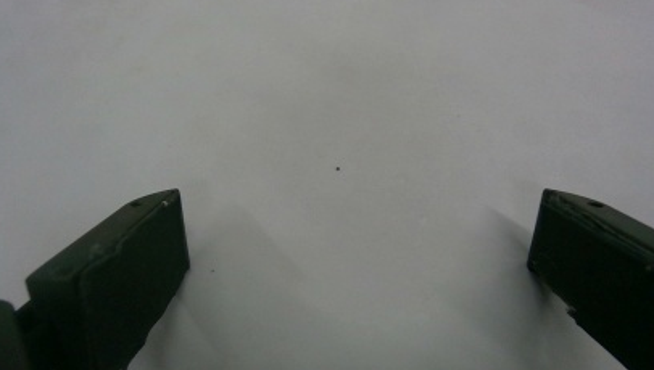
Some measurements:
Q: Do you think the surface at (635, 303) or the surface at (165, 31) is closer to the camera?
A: surface at (635, 303)
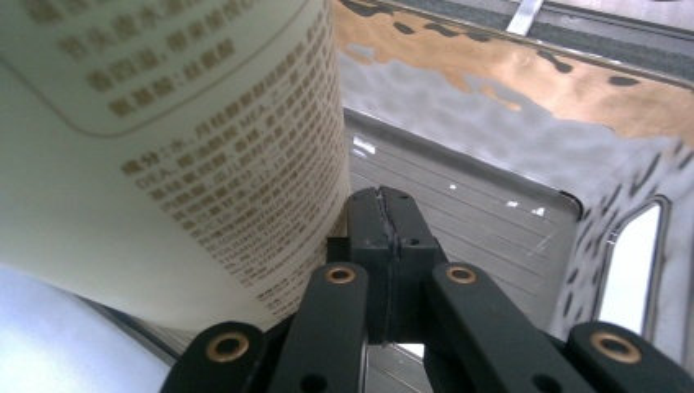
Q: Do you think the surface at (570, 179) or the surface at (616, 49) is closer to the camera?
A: surface at (570, 179)
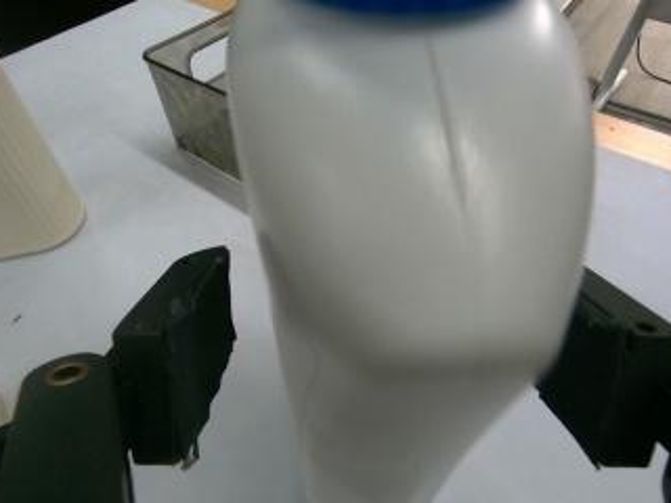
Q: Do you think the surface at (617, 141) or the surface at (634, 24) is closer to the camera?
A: surface at (617, 141)
